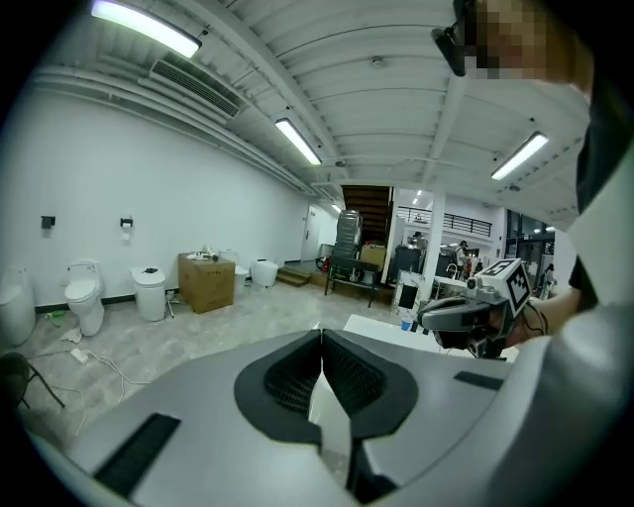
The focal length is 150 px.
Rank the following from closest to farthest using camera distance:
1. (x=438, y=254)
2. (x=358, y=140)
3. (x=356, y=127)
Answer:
(x=356, y=127) → (x=358, y=140) → (x=438, y=254)

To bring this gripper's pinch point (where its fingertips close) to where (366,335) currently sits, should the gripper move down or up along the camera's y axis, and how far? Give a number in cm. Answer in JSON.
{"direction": "down", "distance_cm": 49.2}

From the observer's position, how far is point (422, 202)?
6.338 m

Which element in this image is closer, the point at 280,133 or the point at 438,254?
the point at 280,133

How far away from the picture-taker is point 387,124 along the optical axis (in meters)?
1.646

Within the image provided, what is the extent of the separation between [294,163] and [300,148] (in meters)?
1.369

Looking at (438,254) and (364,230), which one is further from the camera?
(364,230)

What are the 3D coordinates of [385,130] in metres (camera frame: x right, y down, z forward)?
(0.996, -1.898, 1.778)

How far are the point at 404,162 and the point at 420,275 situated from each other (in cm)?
226.0

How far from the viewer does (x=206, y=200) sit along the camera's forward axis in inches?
83.44

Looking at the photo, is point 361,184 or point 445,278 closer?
point 445,278

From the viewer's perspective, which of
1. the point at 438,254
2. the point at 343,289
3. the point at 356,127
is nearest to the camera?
the point at 356,127

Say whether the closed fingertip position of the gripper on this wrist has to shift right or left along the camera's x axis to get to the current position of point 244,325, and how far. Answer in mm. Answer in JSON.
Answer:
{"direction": "left", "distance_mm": 940}

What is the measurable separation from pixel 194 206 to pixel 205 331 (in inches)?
75.66

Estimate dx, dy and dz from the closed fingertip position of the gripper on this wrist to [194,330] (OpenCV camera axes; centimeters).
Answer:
(-139.7, 78.3, 115.9)

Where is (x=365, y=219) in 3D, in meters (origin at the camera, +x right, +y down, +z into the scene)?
(1.457, -1.158, 4.686)

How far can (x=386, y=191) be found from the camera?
3.633 m

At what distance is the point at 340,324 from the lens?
2.069m

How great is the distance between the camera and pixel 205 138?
171.6 cm

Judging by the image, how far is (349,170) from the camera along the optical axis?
3.248 metres

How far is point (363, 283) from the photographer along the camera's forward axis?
10.869 feet

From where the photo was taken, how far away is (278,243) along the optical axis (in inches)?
158.55

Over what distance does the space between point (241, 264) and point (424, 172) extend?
168.37 inches

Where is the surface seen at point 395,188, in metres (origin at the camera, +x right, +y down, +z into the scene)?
(1.881, -1.655, 3.329)

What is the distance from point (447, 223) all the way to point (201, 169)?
10.530 m

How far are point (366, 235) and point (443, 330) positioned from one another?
16.047ft

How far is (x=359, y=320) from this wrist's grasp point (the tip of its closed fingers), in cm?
115.8
